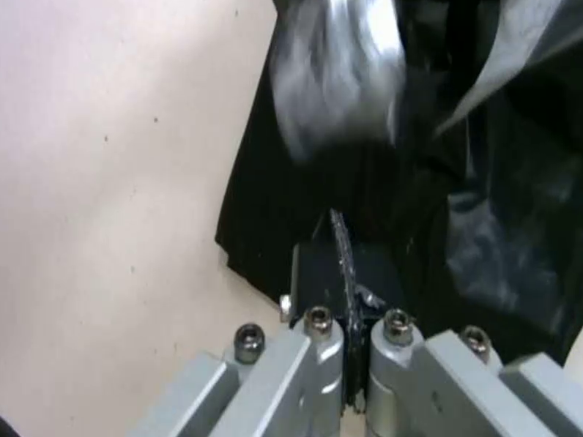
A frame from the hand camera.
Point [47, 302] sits 46 cm from the camera.
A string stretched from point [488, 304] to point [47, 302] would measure 49 cm.
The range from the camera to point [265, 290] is 31 cm.
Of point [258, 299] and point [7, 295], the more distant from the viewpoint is point [7, 295].
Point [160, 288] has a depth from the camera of 39 cm.
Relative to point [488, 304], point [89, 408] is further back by 25 cm.
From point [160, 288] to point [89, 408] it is 18 cm.
